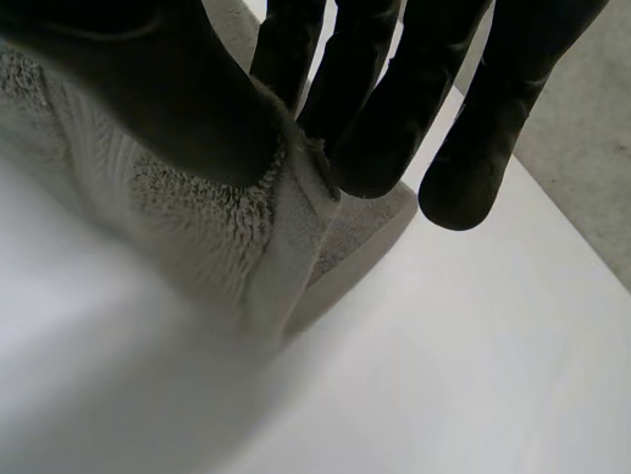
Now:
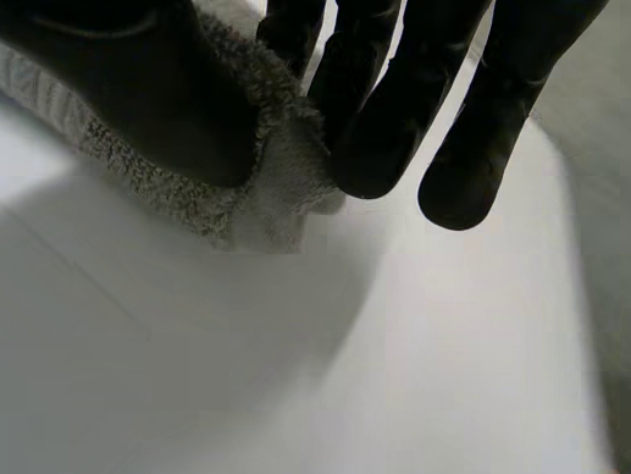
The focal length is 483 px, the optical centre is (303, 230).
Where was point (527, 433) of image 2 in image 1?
out of view
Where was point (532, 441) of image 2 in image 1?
out of view
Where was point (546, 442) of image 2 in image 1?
out of view
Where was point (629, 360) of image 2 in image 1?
out of view
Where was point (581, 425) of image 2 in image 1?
out of view
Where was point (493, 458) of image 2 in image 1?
out of view
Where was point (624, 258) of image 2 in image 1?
out of view
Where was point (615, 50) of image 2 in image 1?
out of view
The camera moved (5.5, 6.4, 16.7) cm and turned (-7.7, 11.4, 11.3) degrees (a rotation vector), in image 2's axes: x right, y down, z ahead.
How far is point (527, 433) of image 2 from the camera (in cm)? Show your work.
Match in image 1: out of view, so can't triangulate
Depth ≈ 22.7 cm
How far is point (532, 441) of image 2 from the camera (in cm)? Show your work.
Match in image 1: out of view, so can't triangulate
Depth ≈ 22.6 cm
